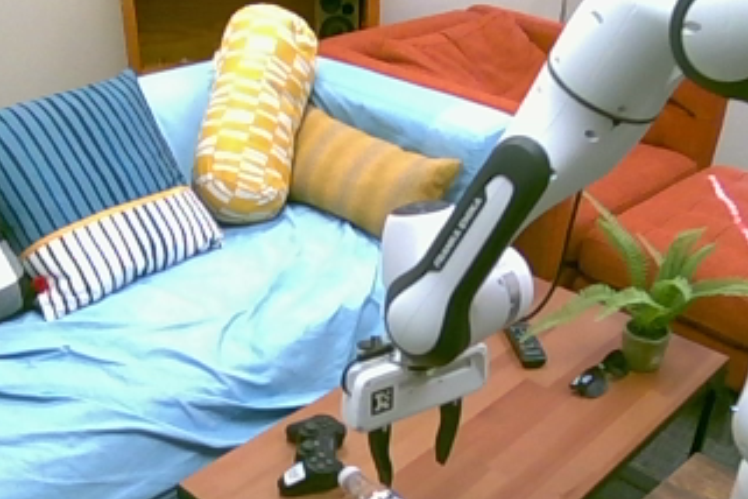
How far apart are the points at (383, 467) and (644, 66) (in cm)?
57.0
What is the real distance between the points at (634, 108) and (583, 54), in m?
0.06
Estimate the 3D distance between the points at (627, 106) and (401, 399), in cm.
44.2
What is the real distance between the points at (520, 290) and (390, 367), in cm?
18.2
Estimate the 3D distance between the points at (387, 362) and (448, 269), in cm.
22.1
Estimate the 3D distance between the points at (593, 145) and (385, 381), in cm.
37.6
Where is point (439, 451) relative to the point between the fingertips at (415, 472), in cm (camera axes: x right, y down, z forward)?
3.1, -2.5, 1.5
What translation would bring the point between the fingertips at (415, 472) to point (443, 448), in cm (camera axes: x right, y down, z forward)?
3.6, -2.9, 0.4
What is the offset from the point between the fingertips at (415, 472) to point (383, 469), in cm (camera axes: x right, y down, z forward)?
-4.2, -0.7, -3.6
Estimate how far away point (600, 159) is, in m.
0.81
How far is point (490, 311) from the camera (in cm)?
93.5
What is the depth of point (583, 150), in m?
0.80
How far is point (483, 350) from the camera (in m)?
1.13
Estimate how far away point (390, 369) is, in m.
1.06
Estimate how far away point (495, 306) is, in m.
0.94
